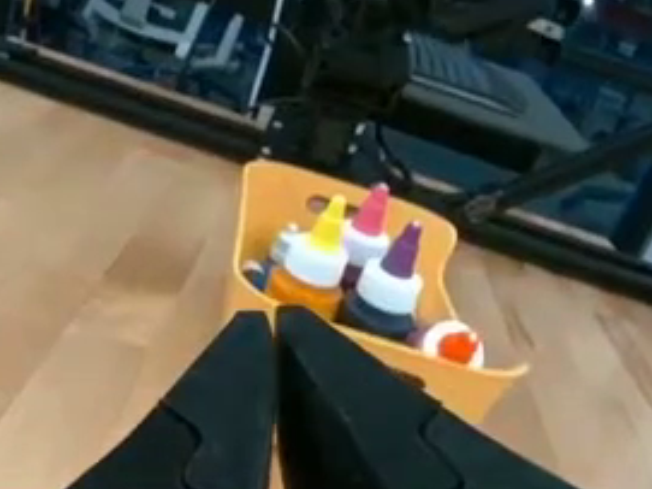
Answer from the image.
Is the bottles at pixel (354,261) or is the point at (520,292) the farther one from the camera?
point at (520,292)
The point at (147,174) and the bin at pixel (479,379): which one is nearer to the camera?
bin at pixel (479,379)
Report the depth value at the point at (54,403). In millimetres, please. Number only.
348
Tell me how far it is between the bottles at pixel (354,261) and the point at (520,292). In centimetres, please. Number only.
34.0
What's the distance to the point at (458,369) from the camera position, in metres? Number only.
0.359
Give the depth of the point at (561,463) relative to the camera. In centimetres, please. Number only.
47.7
